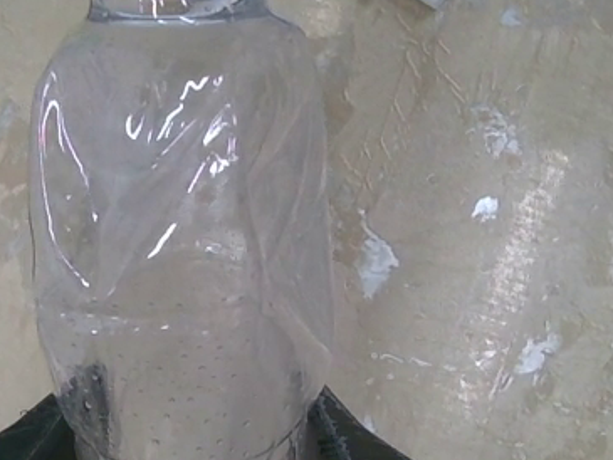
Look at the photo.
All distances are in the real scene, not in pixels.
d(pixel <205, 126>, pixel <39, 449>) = 5.4 centimetres.
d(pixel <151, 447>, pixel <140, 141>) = 4.3 centimetres.
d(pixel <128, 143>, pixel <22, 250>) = 20.5 centimetres.
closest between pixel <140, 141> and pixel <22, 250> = Pixel <140, 141>.
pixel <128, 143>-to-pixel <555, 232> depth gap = 17.7 centimetres.
